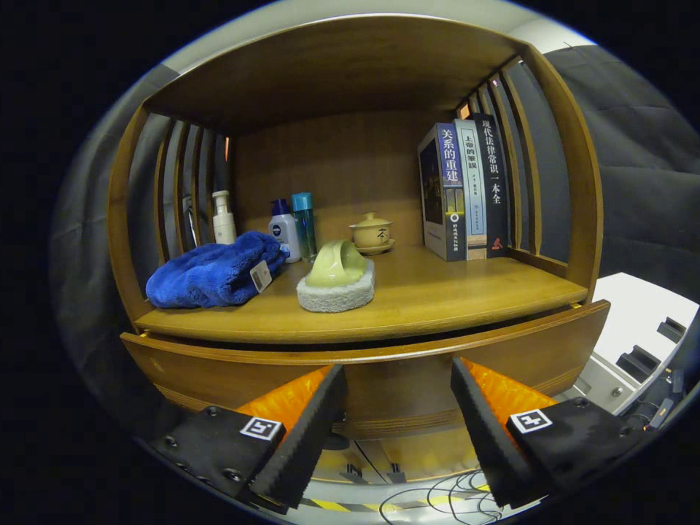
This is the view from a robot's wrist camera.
Operator: What is the distance between the camera and the drawer seen at [387, 368], in inches? Round it. Number only.
Robot: 5
Operator: Say the depth of the lidded ceramic cup seen at [372, 233]. (in inches) Round it. Number only.
Robot: 18
Operator: Which is nearer to us in this shot, the spot at pixel [480, 144] or the blue towel seen at [212, 273]?
Robot: blue towel seen at [212, 273]
